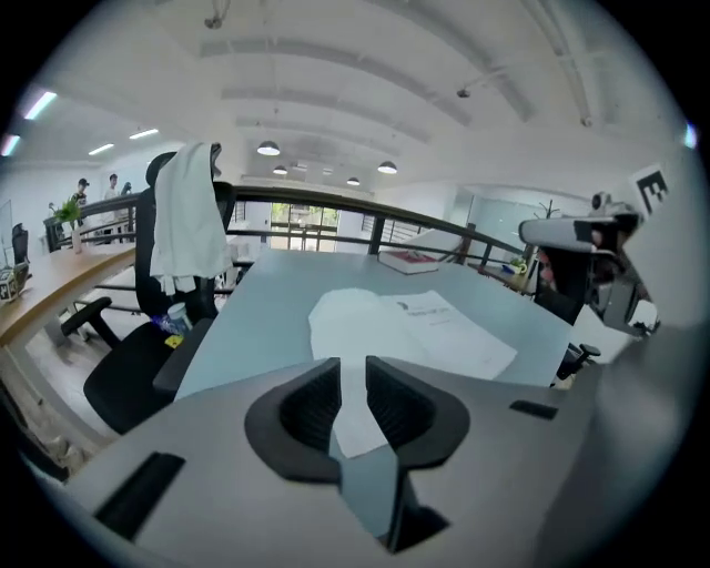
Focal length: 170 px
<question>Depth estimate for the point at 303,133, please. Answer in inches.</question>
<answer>158.0 inches</answer>
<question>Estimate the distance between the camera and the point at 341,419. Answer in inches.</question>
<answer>5.4 inches</answer>
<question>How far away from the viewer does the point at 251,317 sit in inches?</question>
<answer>10.7 inches</answer>
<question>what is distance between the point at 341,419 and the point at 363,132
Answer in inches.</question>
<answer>234.2 inches</answer>
